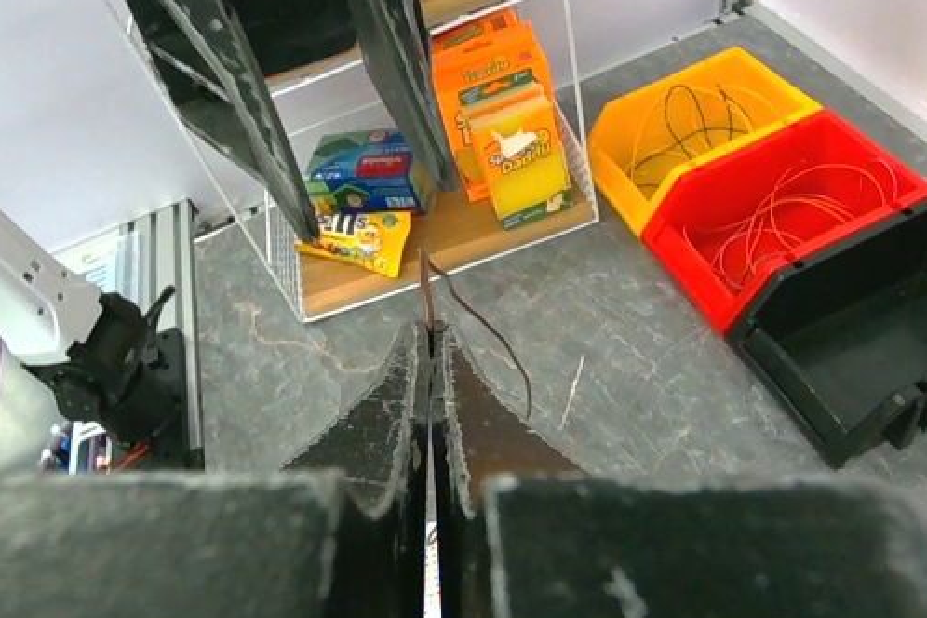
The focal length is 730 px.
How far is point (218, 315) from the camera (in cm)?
74.3
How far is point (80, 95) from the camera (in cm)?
77.5
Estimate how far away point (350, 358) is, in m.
0.661
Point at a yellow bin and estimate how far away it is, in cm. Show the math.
Pixel: (723, 103)
Endpoints: (600, 187), (768, 67)
Size in pixels = sqrt((768 - 600)^2 + (187 - 67)^2) = 206 px
Actual size ≈ 18.3 cm
Depth = focal length * actual size / size in pixels = 730 * 18.3 / 206 = 64.8 cm
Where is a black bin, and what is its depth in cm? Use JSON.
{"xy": [909, 317], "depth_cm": 54.3}
